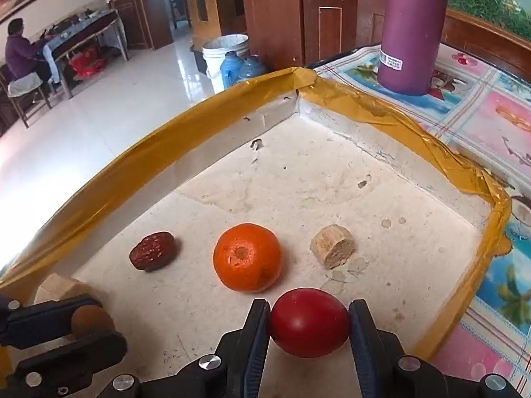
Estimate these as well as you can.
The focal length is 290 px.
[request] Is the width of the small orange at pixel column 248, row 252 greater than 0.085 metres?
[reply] No.
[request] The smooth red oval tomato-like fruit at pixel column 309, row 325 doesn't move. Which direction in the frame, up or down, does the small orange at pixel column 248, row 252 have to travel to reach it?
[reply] Down.
